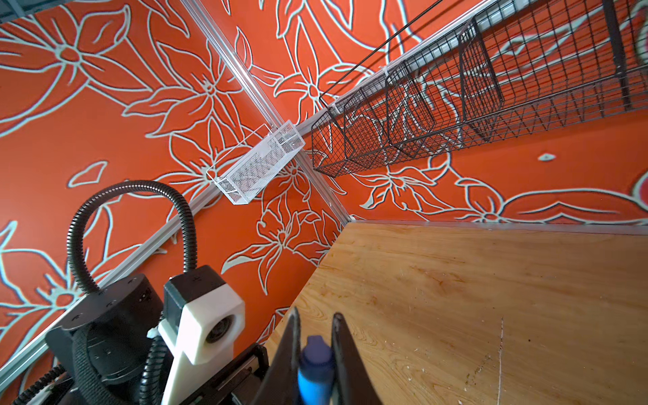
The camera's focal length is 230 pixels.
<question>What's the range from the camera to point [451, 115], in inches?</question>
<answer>I'd estimate 17.6 inches.</answer>
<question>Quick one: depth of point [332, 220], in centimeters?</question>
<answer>About 94.0 centimeters.</answer>
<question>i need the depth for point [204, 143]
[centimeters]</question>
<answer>Somewhere near 68.8 centimeters.</answer>
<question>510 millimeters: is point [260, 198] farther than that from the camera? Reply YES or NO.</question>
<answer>YES</answer>
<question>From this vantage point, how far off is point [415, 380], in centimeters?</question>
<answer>The camera is 39.2 centimeters from point [415, 380].</answer>
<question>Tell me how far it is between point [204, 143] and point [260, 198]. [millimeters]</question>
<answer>The distance is about 234 millimeters.</answer>
